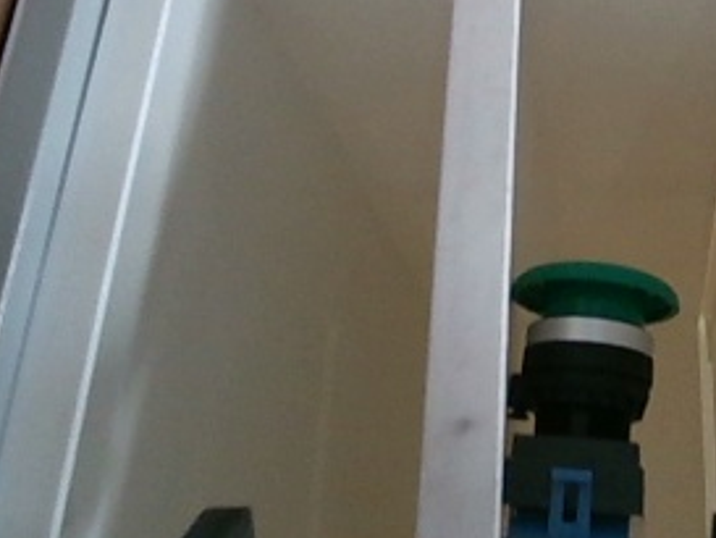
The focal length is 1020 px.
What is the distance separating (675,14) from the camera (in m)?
0.243

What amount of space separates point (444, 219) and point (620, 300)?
0.066 meters

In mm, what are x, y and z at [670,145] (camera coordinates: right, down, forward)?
(99, -39, 312)

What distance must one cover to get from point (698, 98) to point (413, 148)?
91 mm

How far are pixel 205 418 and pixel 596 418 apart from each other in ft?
0.270

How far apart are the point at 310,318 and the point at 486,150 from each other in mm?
126

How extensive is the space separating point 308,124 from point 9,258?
0.121m

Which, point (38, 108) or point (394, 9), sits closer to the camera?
point (38, 108)

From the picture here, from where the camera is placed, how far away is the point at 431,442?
0.155 m

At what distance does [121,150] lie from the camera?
189 mm

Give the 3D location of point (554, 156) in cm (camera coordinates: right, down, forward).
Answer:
(6.2, -3.6, 31.6)

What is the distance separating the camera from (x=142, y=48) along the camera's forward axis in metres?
0.196

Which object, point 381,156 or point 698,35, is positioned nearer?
point 698,35

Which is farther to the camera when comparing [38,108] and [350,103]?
[350,103]

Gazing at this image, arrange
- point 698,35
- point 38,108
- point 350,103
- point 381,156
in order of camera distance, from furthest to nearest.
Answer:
1. point 381,156
2. point 350,103
3. point 698,35
4. point 38,108

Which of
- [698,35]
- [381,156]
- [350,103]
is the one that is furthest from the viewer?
[381,156]

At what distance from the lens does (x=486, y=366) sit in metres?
0.158

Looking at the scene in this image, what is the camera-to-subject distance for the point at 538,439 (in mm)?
213

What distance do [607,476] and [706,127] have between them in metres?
0.139

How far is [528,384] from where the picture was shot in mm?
220

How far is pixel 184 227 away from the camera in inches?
8.29

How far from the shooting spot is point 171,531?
20.9 centimetres

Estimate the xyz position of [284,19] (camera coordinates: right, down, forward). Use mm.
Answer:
(-17, -61, 254)
